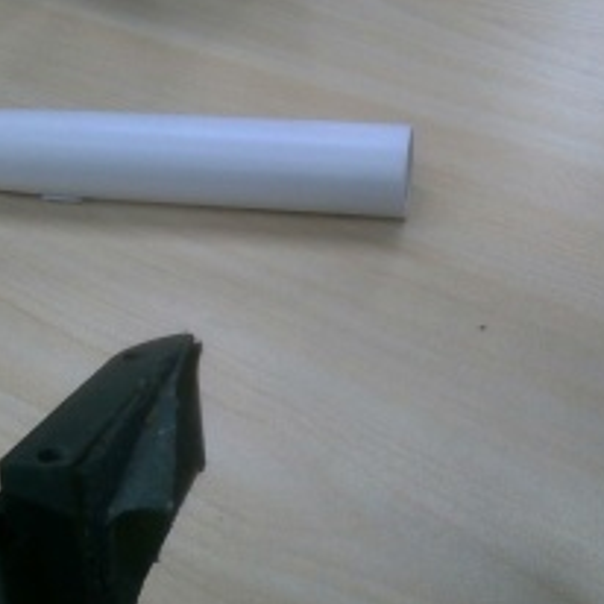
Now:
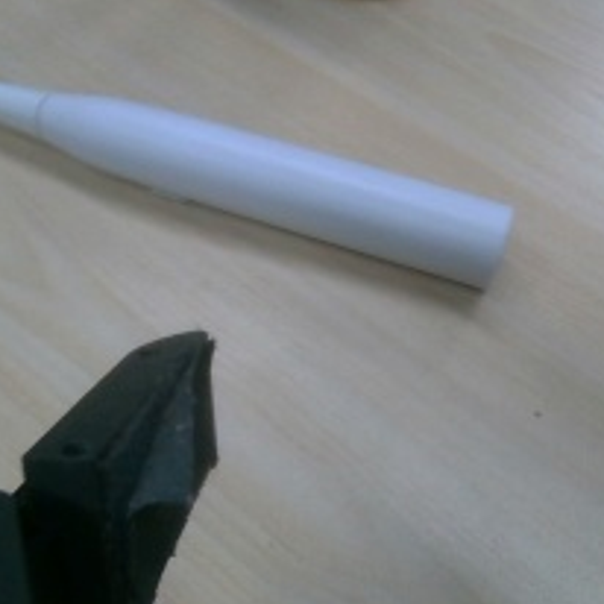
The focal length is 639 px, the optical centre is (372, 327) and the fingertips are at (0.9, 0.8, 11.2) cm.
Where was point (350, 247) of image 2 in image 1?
[258, 207]
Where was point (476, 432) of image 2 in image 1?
[420, 358]
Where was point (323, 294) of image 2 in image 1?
[239, 259]
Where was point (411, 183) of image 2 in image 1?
[302, 124]
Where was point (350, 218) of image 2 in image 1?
[246, 173]
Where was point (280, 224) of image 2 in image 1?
[183, 200]
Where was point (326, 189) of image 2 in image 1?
[216, 148]
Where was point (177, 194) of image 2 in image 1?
[71, 194]
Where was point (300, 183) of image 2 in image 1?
[188, 149]
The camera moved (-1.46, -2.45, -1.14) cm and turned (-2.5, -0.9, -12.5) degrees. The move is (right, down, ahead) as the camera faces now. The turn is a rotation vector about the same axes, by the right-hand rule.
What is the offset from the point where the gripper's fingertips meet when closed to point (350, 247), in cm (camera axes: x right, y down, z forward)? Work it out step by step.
Match in image 1: (258, 207)
Lens distortion: small
Corrected for the turn = (258, 207) rotated by (2.5, 0.9, 12.5) degrees = (299, 157)
Parallax in y = 157 − 247 = -90 px
Pixels from centre = 157 − 327 = -170 px
Depth = (focal length × move down − pixels from centre × move ahead) / parallax = (639 × (-2.45) − (-170) × (-1.14)) / (-90) = (-1565.55 − 193.8) / (-90) = -1759.35 / (-90) = 19.5 cm
Right of the camera = (x − centre x) × depth / focal length = (350 − 372) × 19.5 / 639 = -0.7 cm
Down from the camera = (y − centre y) × depth / focal length = (247 − 327) × 19.5 / 639 = -2.4 cm
From the fingertips = (right, down, depth) − fingertips = (-0.7, -2.4, 19.5) − (0.9, 0.8, 11.2) = (-1.6, -3.2, 8.3) cm
If I closed now, would that point be between the fingertips? no
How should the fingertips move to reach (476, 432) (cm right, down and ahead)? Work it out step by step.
Match in image 1: (420, 358)
Lens distortion: small
Corrected for the turn = (420, 358) rotated by (2.5, 0.9, 12.5) degrees = (425, 341)
Parallax in y = 341 − 432 = -91 px
Pixels from centre = 341 − 327 = 14 px
Depth = (focal length × move down − pixels from centre × move ahead) / parallax = (639 × (-2.45) − 14 × (-1.14)) / (-91) = (-1565.55 − (-15.96)) / (-91) = -1549.59 / (-91) = 17.0 cm
Right of the camera = (x − centre x) × depth / focal length = (476 − 372) × 17.0 / 639 = 2.8 cm
Down from the camera = (y − centre y) × depth / focal length = (432 − 327) × 17.0 / 639 = 2.8 cm
From the fingertips = (right, down, depth) − fingertips = (2.8, 2.8, 17.0) − (0.9, 0.8, 11.2) = (1.9, 2.0, 5.8) cm
If I closed now, would that point be between the fingertips? no
